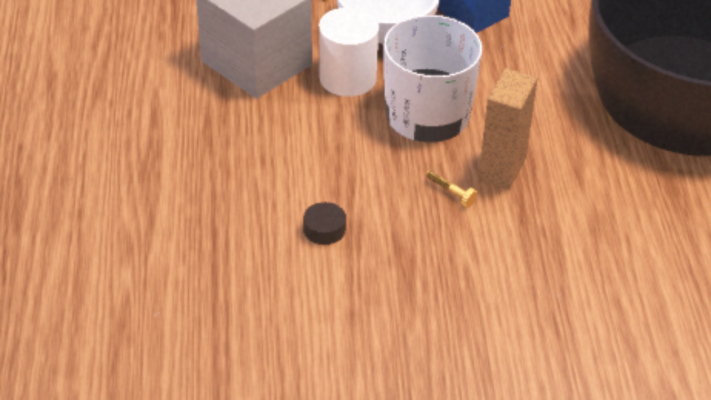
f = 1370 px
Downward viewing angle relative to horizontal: 45 degrees
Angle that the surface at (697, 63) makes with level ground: 0 degrees
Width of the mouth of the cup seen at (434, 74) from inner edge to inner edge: 7.1 centimeters
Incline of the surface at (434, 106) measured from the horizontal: 87 degrees
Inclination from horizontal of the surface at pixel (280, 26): 90 degrees
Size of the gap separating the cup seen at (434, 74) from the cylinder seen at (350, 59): 1.7 centimeters
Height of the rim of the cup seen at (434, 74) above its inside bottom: 6.6 centimeters
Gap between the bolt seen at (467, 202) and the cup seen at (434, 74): 4.0 centimeters
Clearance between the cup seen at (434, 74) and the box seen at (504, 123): 2.8 centimeters
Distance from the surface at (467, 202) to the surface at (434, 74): 14.0 centimeters
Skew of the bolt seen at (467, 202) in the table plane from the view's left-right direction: 40 degrees
